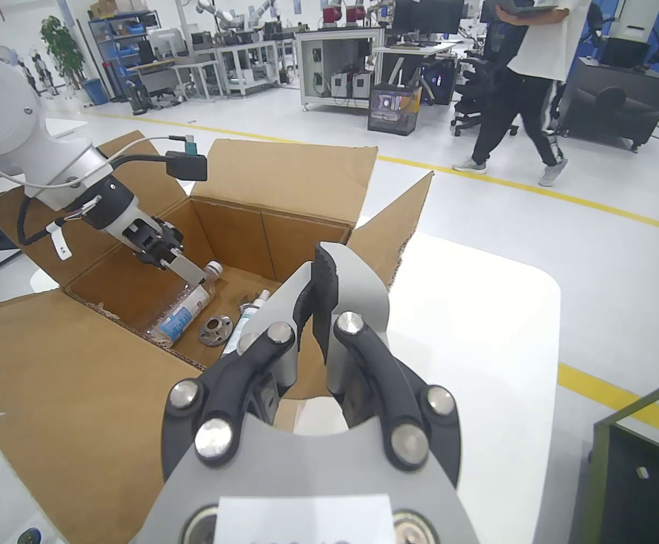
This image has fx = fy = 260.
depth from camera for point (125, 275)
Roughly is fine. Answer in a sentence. The scene depth at point (125, 275) is 36 cm.
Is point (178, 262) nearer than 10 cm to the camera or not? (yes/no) no
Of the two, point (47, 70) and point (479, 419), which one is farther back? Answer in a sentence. Out of point (47, 70) and point (479, 419), the one further from the camera is point (47, 70).
